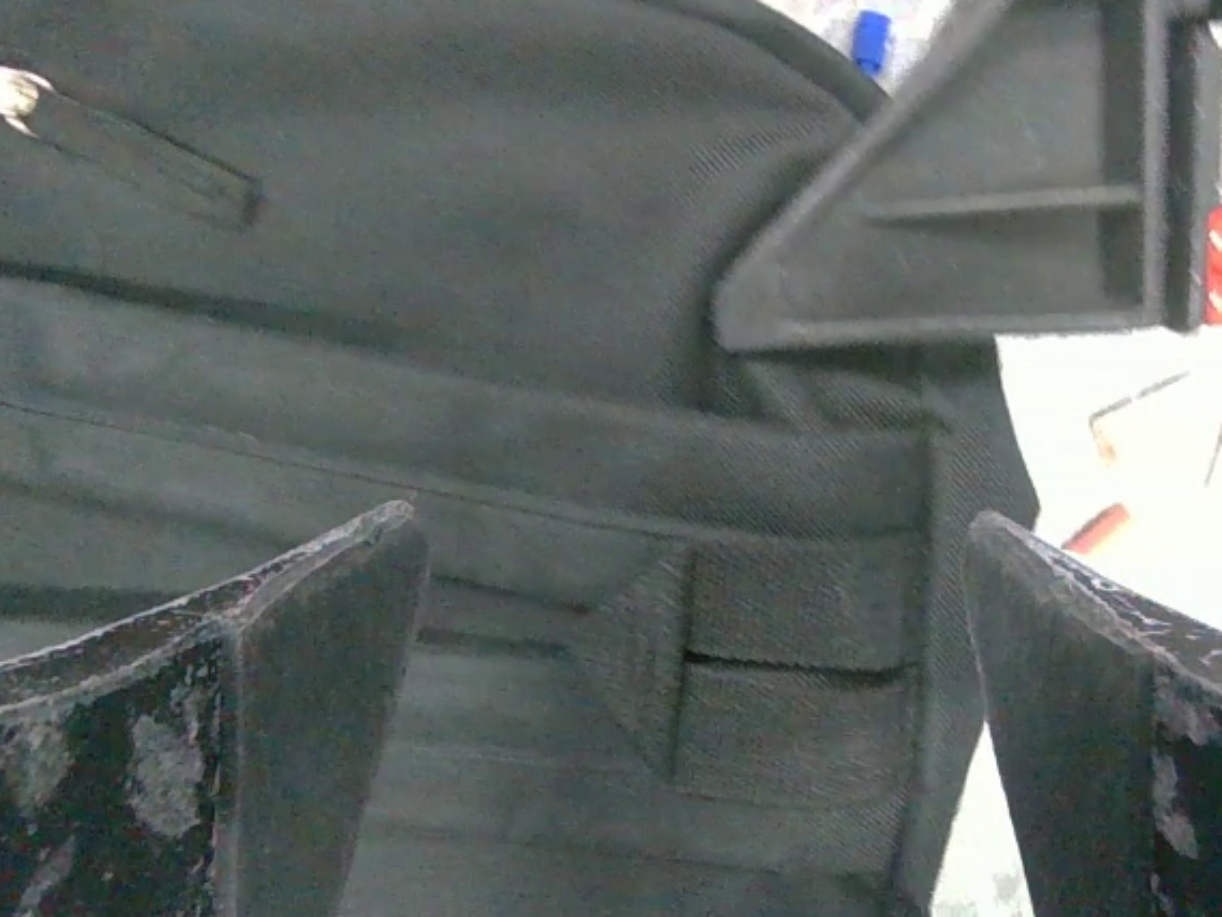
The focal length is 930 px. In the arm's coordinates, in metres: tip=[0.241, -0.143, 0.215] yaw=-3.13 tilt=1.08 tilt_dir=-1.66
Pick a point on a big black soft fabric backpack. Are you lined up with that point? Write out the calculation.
Big black soft fabric backpack: pixel (153, 80)
Going straight down, the gripper lands at: (611, 552)
Gap right in the image ≈ -0.123 m
Gap up in the image ≈ 0.107 m
Image right, in the arm's axes = (cos(yaw), sin(yaw)) = (cos(-3.13), sin(-3.13)) = (-1.000, -0.012)
Image up, in the arm's axes = (-sin(yaw), cos(yaw)) = (0.012, -1.000)
Move = gap right × image right + gap up × image up = -0.123 × (-1.000, -0.012) + 0.107 × (0.012, -1.000) = (0.124, -0.106) m
Goal = tip + move = (0.241, -0.143) + (0.124, -0.106) = (0.365, -0.249) m
Length of the move = √(0.124² + (-0.106)²) = 0.163 m
Lined up (within 0.02 m)? 0.163 ≥ 0.02, so no
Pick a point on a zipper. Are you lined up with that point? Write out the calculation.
Zipper: pixel (1, 91)
Going straight down, the gripper lands at: (611, 552)
Gap right in the image ≈ -0.158 m
Gap up in the image ≈ 0.103 m
Image right, in the arm's axes = (cos(yaw), sin(yaw)) = (cos(-3.13), sin(-3.13)) = (-1.000, -0.012)
Image up, in the arm's axes = (-sin(yaw), cos(yaw)) = (0.012, -1.000)
Move = gap right × image right + gap up × image up = -0.158 × (-1.000, -0.012) + 0.103 × (0.012, -1.000) = (0.159, -0.101) m
Goal = tip + move = (0.241, -0.143) + (0.159, -0.101) = (0.400, -0.244) m
Length of the move = √(0.159² + (-0.101)²) = 0.188 m
Lined up (within 0.02 m)? 0.188 ≥ 0.02, so no
